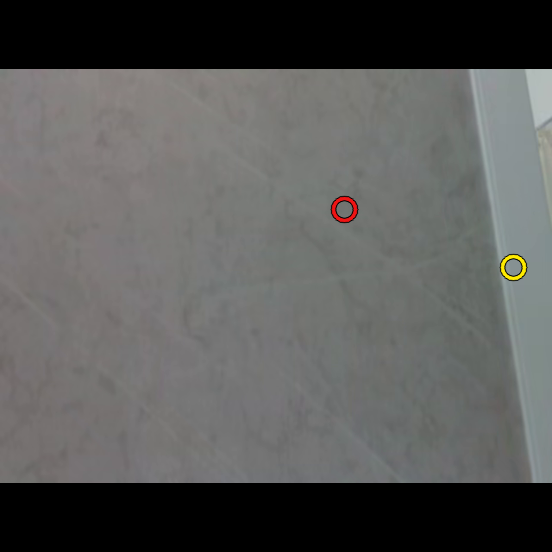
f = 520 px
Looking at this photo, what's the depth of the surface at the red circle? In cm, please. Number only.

51.3

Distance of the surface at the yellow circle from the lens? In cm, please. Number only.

50.7

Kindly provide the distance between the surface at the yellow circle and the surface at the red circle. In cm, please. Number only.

17.2

